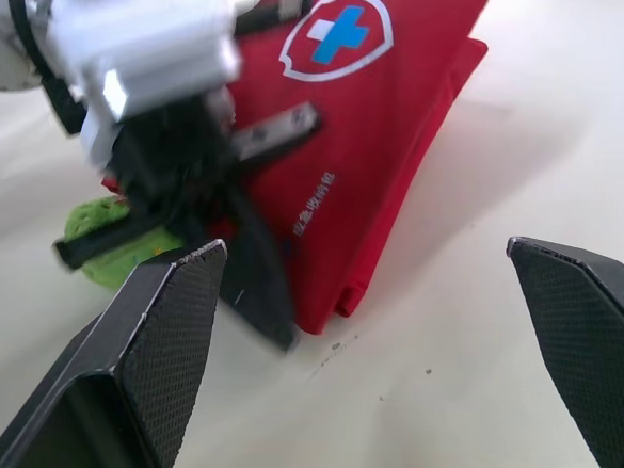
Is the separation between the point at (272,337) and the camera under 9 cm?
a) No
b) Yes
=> a
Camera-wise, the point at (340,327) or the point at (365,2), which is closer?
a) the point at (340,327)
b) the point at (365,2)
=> a
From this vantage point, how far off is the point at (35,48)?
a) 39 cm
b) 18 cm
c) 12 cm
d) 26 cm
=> b
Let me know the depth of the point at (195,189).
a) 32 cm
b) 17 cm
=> b
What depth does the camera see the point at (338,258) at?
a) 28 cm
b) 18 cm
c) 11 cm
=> b
